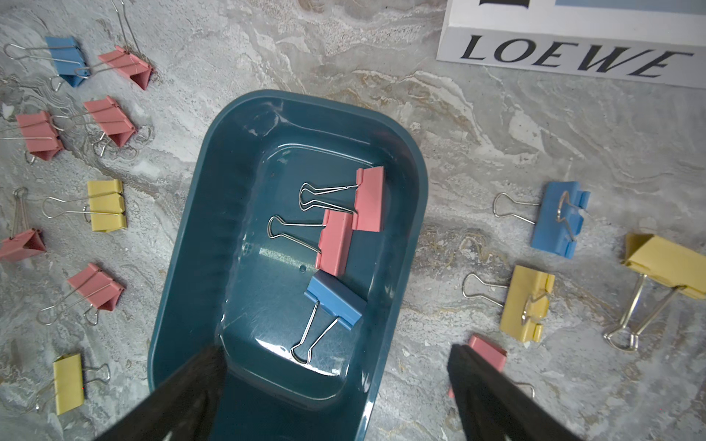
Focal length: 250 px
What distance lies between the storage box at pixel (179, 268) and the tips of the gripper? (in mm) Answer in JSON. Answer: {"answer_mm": 152}
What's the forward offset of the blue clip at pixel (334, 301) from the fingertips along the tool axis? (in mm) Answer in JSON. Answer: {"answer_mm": 95}
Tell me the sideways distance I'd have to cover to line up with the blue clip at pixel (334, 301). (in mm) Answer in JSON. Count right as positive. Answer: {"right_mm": -6}
